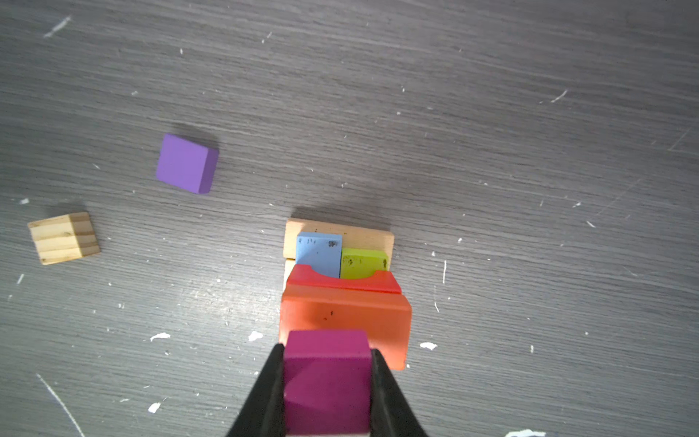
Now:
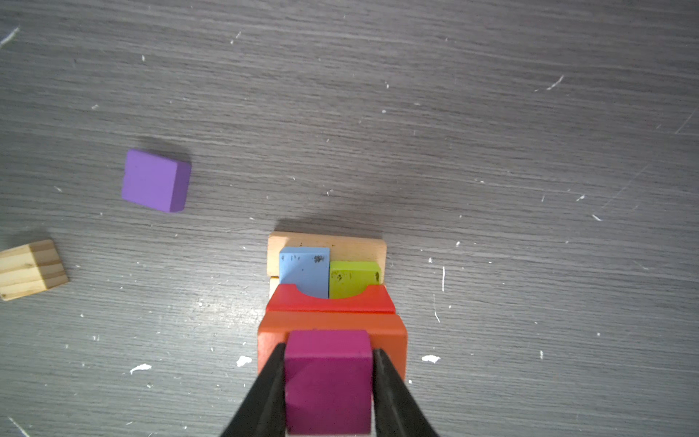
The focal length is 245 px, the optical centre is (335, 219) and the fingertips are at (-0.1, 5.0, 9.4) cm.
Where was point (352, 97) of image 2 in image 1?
[370, 98]
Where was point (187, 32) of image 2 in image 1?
[222, 30]
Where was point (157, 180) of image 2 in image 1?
[189, 163]
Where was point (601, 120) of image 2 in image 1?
[600, 134]
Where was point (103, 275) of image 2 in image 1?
[132, 248]
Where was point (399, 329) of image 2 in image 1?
[405, 306]
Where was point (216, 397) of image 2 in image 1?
[228, 368]
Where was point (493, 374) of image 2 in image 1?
[485, 364]
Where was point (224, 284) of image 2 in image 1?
[242, 264]
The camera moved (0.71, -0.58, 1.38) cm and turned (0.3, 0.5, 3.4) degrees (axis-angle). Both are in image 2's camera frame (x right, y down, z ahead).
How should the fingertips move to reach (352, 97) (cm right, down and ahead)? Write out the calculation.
In image 1: (370, 98)
Lens distortion: small
Corrected for the turn = (370, 98) rotated by (-0.3, -0.5, -3.4) degrees = (361, 98)
Shift in x = 361 - 352 = 9 px, too small to triangulate
Estimated depth ≈ 15.5 cm
Right of the camera ≈ 1.0 cm
Down from the camera ≈ -7.3 cm
Offset = (right, down, depth) - fingertips = (1.0, -7.3, 15.5) - (-0.1, 5.0, 9.4) = (1.1, -12.3, 6.1) cm
Between the fingers? no
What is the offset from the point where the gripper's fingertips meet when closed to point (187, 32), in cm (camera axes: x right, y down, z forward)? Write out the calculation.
In image 1: (222, 30)
Lens distortion: small
Corrected for the turn = (222, 30) rotated by (-0.3, -0.5, -3.4) degrees = (209, 38)
Shift in x = 209 - 187 = 22 px
Pixels from centre = 209 - 335 = -126 px
Depth = (focal length * move right - pixels from centre * move ahead) / shift = (245 * 0.71 - (-126) * 1.38) / 22 = (173.95 - (-173.88)) / 22 = 347.83 / 22 = 15.8 cm
Right of the camera ≈ -9.6 cm
Down from the camera ≈ -11.4 cm
Offset = (right, down, depth) - fingertips = (-9.6, -11.4, 15.8) - (-0.1, 5.0, 9.4) = (-9.5, -16.4, 6.4) cm
Between the fingers? no
